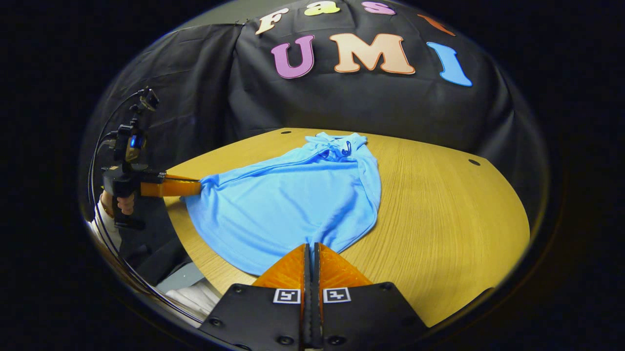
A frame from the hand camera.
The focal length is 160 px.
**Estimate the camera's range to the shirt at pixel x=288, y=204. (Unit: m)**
0.238

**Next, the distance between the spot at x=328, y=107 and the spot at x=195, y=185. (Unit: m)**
0.699

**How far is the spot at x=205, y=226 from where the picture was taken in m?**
0.186

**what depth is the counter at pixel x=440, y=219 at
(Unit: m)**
0.173

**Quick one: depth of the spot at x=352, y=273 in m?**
0.088

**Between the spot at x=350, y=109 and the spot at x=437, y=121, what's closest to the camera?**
spot at x=437, y=121

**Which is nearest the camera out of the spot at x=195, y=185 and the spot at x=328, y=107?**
spot at x=195, y=185

